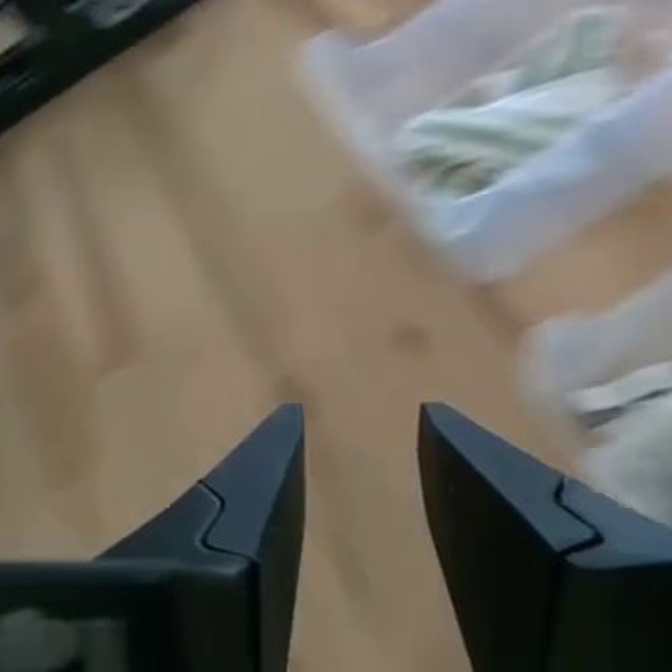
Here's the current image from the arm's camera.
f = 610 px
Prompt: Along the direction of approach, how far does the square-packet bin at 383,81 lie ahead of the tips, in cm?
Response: 26.4 centimetres

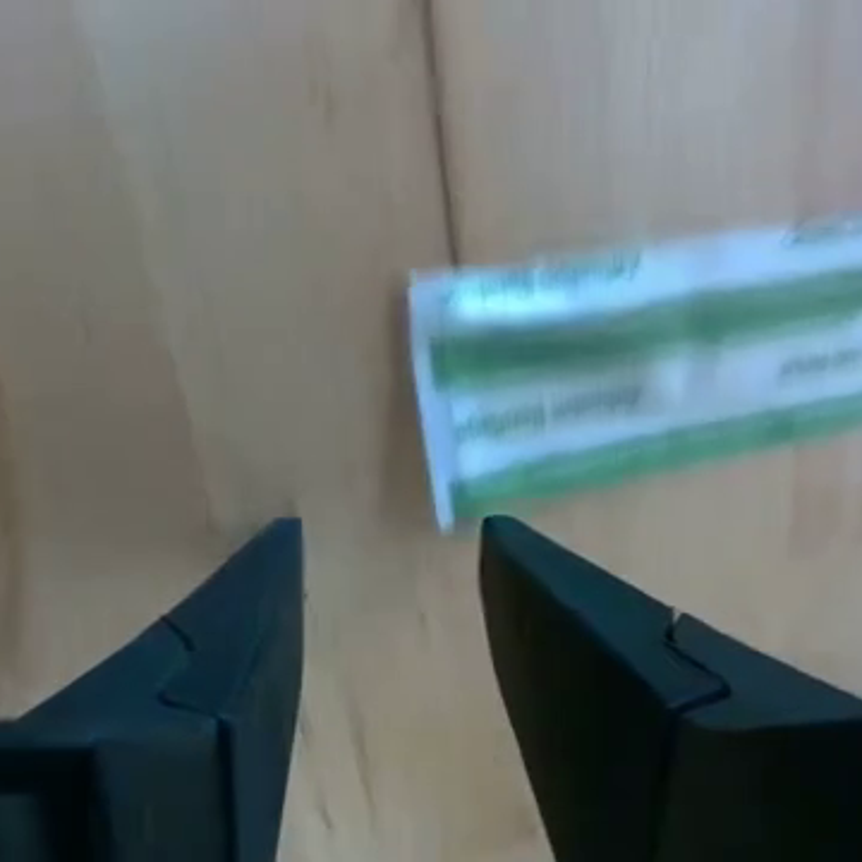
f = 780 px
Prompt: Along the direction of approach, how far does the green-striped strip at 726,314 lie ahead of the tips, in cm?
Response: 1.6 centimetres

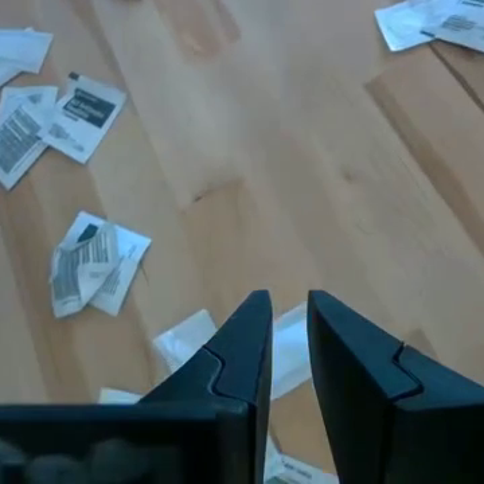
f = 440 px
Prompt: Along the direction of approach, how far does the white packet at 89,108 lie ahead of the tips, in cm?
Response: 22.4 centimetres

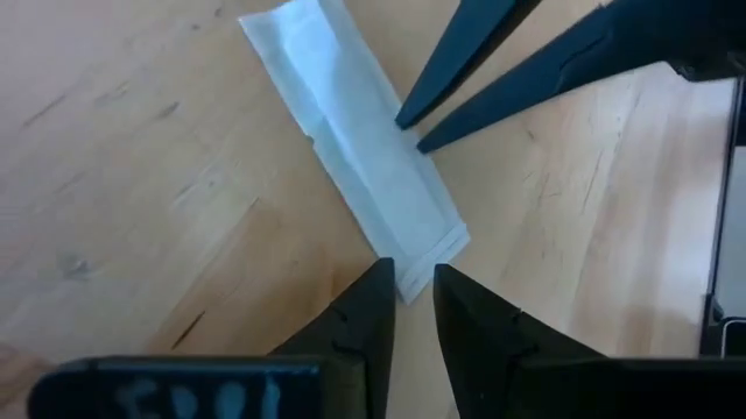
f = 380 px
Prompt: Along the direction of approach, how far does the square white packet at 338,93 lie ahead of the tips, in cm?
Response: 1.6 centimetres

